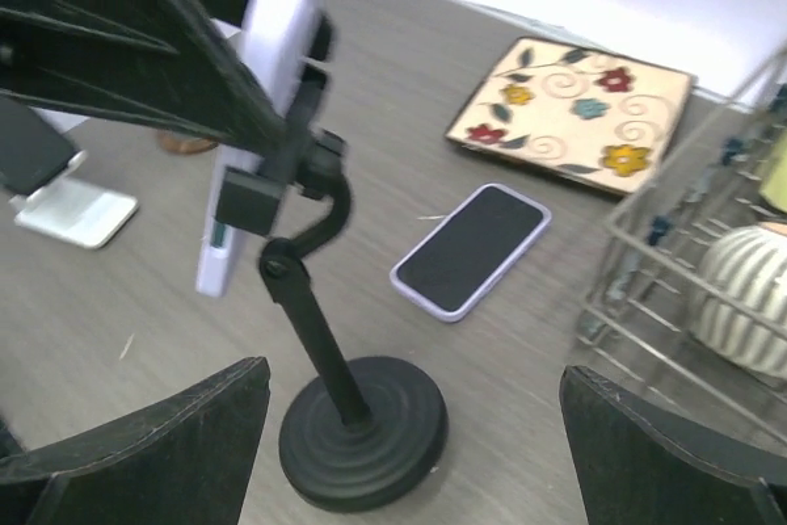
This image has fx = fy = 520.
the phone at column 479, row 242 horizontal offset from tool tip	53 millimetres to the right
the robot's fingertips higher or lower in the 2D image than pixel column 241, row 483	higher
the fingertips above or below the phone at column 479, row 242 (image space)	below
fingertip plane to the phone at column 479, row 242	262 millimetres
